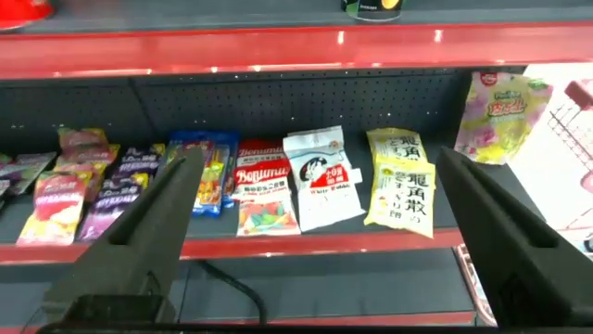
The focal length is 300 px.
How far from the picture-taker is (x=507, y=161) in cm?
72.7

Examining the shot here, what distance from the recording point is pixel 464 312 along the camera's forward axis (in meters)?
0.892

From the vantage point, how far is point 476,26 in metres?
0.301

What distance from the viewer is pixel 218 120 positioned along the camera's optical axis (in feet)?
2.476

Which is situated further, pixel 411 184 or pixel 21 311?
pixel 21 311

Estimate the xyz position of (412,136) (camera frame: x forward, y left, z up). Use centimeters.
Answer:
(76.5, -29.4, 8.0)

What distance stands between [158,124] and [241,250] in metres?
0.386

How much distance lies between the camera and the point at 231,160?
0.715 m

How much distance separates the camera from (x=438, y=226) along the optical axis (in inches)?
24.56

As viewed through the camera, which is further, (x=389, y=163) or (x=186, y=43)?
(x=389, y=163)

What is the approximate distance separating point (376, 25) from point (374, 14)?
0.010 meters

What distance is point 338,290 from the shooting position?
92.6 centimetres

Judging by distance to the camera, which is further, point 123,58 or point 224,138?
point 224,138

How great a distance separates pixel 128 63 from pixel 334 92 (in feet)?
1.595

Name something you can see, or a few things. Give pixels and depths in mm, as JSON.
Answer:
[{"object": "pale flowery packet", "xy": [505, 116], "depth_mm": 674}]

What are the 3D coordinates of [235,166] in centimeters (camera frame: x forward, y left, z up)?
(70.9, 13.8, 0.5)

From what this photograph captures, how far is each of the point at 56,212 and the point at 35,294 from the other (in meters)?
0.484

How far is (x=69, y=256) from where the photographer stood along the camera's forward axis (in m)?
0.621
